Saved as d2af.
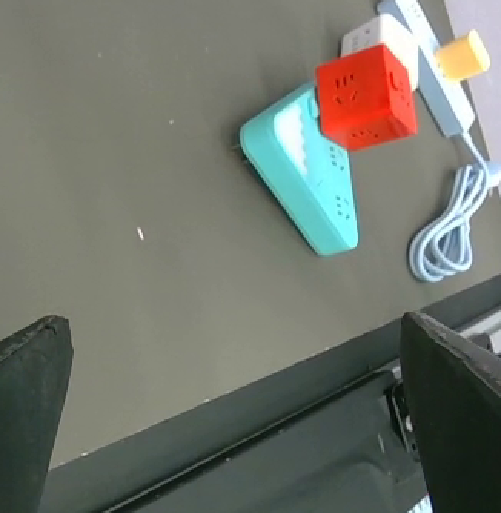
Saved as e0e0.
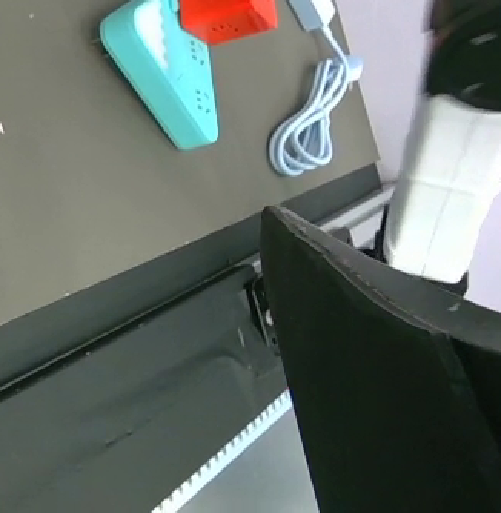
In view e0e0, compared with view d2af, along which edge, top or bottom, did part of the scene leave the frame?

top

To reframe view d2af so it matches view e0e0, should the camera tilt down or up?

down

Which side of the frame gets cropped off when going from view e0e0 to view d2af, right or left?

right

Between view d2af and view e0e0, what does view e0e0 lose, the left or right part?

left

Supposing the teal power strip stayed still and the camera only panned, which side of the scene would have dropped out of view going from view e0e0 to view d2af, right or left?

right

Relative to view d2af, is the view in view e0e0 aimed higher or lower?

lower

